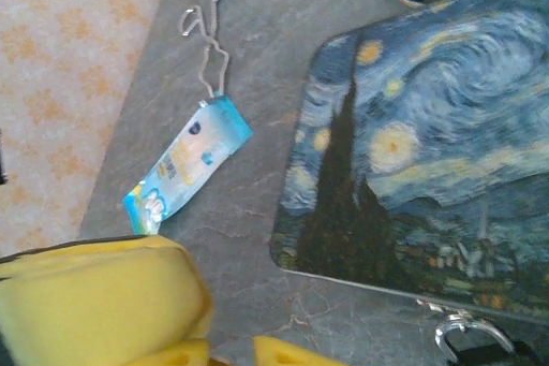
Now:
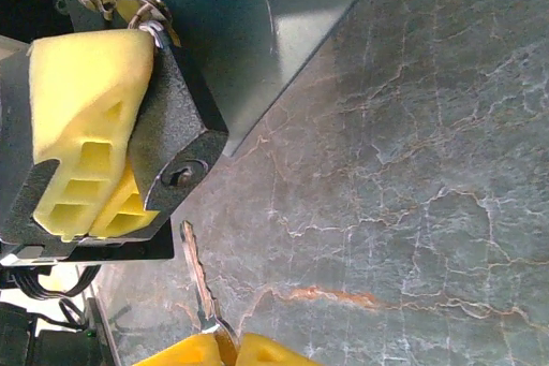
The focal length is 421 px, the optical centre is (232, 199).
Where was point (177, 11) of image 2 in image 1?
moved
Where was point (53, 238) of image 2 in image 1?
out of view
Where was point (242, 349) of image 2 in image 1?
on the gripper
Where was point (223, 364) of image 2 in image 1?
on the gripper
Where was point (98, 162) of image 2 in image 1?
out of view
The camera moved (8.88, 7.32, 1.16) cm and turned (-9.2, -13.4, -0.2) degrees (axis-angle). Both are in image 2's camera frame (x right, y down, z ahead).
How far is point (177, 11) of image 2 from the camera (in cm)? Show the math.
In image 1: it moved, so can't triangulate
Depth by eye ≈ 11.7 cm
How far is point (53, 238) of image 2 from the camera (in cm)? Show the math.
In image 1: out of view, so can't triangulate
Depth by eye ≈ 13.3 cm
